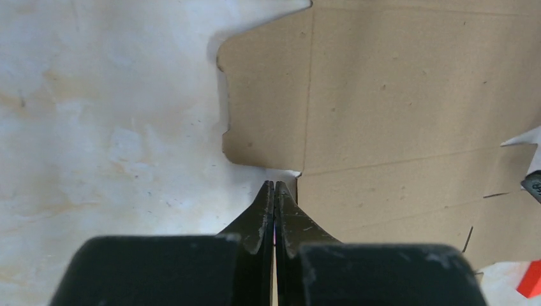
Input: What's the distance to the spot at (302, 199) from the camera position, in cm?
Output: 17.2 cm.
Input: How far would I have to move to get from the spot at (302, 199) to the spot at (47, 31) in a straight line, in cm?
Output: 14.4 cm.
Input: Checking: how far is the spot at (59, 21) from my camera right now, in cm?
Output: 10.3 cm.
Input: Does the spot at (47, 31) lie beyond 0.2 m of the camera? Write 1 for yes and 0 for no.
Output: 0
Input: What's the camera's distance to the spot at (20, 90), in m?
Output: 0.107 m.
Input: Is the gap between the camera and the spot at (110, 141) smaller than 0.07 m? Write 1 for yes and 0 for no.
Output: 0
